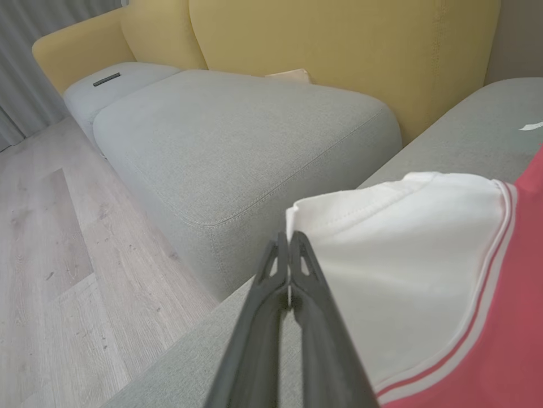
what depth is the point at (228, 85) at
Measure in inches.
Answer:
Roughly 36 in
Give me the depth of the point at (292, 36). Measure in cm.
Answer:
Roughly 83 cm
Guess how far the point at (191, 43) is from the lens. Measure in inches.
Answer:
Roughly 54 in
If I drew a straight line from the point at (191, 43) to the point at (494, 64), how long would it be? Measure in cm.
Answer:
Roughly 125 cm
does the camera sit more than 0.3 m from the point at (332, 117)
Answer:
Yes
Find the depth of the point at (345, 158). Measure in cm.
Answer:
Roughly 56 cm
